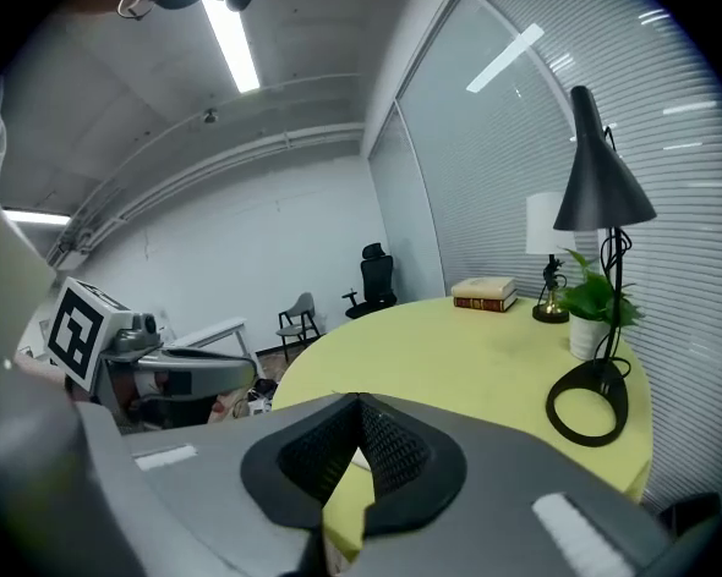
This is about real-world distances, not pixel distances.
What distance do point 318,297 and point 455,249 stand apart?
6.136 feet

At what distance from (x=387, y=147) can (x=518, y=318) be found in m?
1.991

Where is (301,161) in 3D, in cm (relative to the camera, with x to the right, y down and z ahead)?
(-84.3, -182.4, 231.2)

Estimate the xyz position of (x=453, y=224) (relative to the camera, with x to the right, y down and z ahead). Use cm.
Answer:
(62.2, -43.8, 114.6)

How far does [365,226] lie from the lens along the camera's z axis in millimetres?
2498

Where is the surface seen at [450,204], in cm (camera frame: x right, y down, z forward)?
(59.9, -56.4, 111.5)

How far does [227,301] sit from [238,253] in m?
0.706

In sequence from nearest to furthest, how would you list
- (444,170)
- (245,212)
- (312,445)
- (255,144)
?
1. (312,445)
2. (444,170)
3. (255,144)
4. (245,212)

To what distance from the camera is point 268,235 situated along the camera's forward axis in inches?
92.30

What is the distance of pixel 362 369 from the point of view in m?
0.463

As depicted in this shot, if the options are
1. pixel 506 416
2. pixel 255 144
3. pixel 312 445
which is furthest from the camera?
pixel 255 144

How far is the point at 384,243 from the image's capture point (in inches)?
99.98

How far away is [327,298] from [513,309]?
2.237 metres

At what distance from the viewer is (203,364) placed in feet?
0.381

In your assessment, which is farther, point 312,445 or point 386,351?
point 386,351

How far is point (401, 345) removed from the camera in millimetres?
547

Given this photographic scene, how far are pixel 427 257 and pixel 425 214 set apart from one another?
0.370 metres

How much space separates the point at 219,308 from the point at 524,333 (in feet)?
10.388

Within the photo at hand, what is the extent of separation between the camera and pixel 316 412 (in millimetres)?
76

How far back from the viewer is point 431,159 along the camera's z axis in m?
1.138

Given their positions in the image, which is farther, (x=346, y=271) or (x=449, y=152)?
(x=346, y=271)

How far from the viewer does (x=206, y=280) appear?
7.361ft
